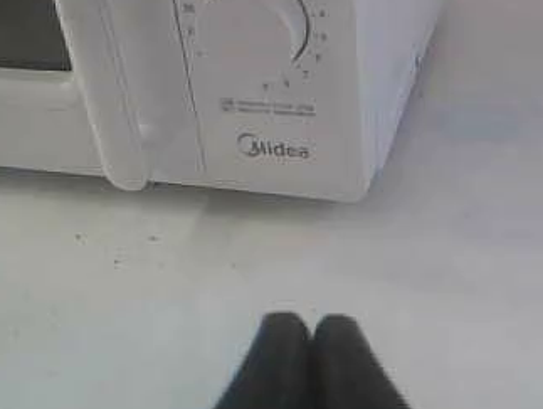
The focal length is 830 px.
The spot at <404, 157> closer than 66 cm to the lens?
yes
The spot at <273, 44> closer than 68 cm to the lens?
yes
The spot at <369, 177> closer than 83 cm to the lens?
yes
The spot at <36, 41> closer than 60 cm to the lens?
yes
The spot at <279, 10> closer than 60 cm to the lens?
yes
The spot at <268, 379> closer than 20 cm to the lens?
yes
